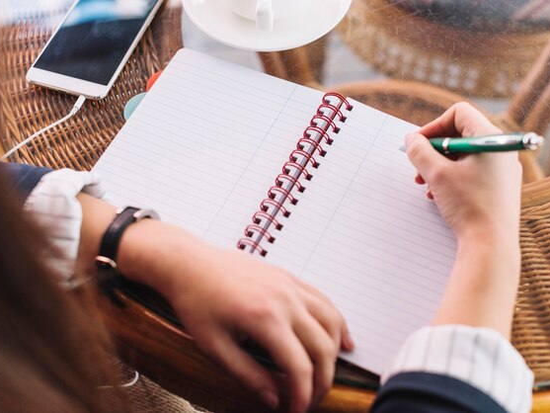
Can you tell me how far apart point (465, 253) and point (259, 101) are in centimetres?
30

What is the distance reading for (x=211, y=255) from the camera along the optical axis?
578mm

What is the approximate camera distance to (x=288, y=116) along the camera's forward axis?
71 cm

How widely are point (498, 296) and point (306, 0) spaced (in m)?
0.43

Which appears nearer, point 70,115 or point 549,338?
point 549,338

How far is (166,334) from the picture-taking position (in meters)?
0.60

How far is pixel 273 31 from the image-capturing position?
76cm

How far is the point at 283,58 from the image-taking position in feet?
2.54

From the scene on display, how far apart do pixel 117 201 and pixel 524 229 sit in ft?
1.43

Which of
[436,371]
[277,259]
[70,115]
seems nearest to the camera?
[436,371]

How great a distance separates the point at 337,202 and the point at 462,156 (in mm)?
139

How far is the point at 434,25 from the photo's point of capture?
79cm

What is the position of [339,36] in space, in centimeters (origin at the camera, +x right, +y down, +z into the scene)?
(8, -22, 80)

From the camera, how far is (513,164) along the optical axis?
2.10 ft

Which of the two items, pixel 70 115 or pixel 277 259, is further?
pixel 70 115

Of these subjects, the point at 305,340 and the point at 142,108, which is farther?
the point at 142,108

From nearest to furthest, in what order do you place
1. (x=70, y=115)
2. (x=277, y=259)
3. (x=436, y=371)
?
(x=436, y=371)
(x=277, y=259)
(x=70, y=115)

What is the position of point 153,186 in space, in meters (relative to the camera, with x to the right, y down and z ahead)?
(-0.13, -0.02, 0.67)

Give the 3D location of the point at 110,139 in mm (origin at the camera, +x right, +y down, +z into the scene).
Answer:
(-192, -78, 716)

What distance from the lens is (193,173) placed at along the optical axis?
675mm

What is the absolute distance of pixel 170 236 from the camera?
60cm

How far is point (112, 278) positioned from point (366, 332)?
0.26 metres

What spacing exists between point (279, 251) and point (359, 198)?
0.35ft
